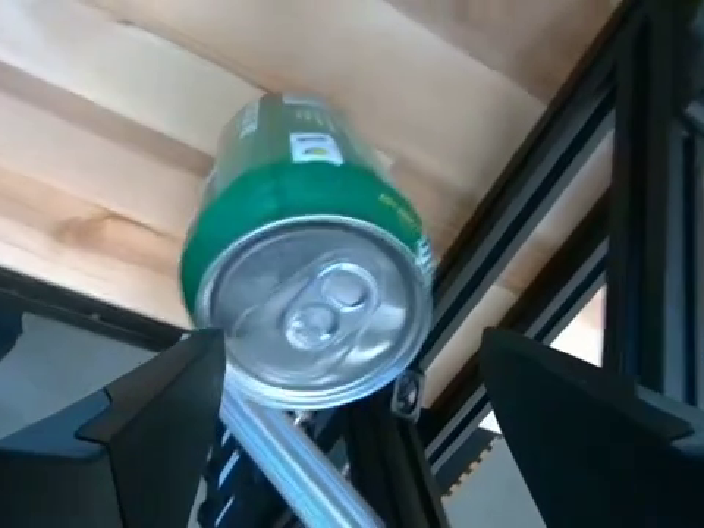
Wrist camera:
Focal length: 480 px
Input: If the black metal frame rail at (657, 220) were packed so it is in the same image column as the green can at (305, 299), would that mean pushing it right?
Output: no
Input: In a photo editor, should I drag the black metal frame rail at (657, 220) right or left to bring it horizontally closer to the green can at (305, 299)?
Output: left
